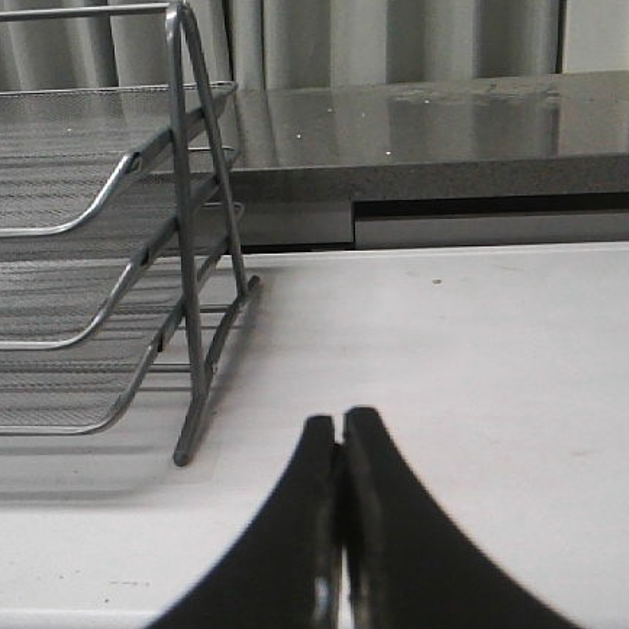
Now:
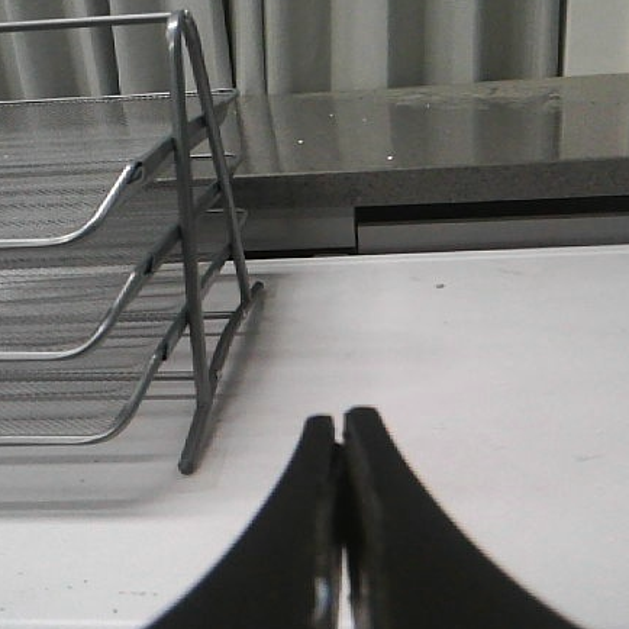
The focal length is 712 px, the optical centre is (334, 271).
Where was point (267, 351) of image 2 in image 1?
[263, 344]
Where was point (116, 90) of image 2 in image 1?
[114, 83]
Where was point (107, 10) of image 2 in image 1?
[106, 2]
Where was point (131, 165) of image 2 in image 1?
[128, 156]
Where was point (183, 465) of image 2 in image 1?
[177, 457]
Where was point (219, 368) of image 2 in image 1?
[215, 361]
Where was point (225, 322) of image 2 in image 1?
[221, 315]
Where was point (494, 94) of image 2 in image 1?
[493, 91]
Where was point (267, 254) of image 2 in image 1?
[265, 248]
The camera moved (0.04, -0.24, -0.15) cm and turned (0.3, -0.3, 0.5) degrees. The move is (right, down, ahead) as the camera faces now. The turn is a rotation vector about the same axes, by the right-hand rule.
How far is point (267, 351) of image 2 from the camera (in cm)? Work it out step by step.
Same point in image 1: (263, 344)
Lens distortion: small
Corrected for the turn = (263, 344) rotated by (-0.3, 0.3, -0.5) degrees = (267, 348)
Disparity in y = 348 - 351 = -3 px, too small to triangulate
Depth by eye ≈ 58.0 cm
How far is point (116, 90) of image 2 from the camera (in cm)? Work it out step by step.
Same point in image 1: (114, 83)
Lens distortion: small
Corrected for the turn = (114, 83) rotated by (-0.3, 0.3, -0.5) degrees = (117, 89)
Disparity in x = 117 - 116 = 1 px, too small to triangulate
Depth by eye ≈ 136.8 cm
